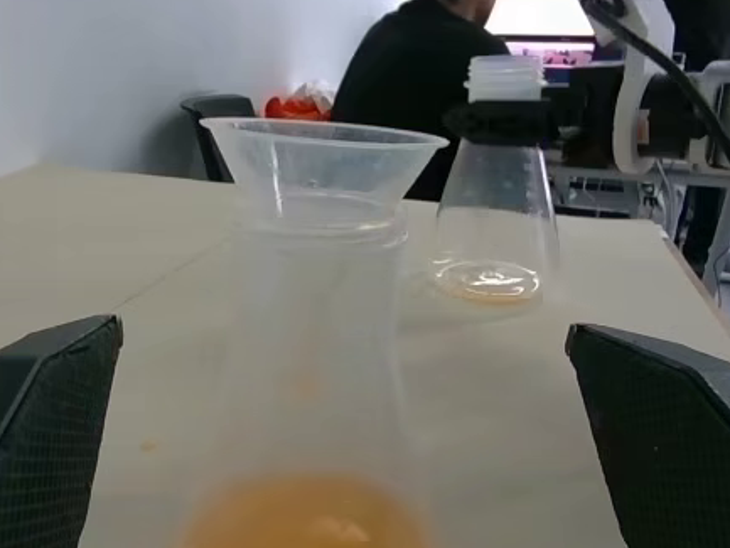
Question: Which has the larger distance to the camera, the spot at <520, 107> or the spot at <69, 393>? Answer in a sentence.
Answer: When the spot at <520, 107> and the spot at <69, 393> are compared by camera distance, the farther is the spot at <520, 107>.

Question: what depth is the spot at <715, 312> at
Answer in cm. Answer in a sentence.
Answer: From the lens, the spot at <715, 312> is about 49.4 cm away.

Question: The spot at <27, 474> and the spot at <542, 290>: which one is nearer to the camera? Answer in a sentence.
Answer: Between the spot at <27, 474> and the spot at <542, 290>, the one closer to the camera is the spot at <27, 474>.

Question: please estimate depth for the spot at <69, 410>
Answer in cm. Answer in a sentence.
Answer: The distance from the camera to the spot at <69, 410> is 7.5 cm.

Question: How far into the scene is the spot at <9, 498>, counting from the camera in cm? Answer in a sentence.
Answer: Seen from the camera, the spot at <9, 498> lies at a depth of 6.0 cm.

